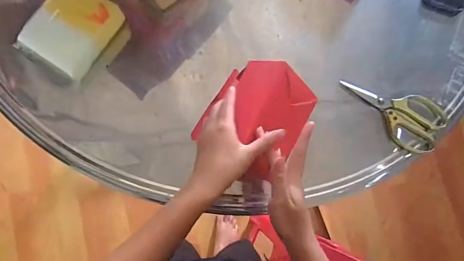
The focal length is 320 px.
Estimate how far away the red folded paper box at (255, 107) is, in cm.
44.6
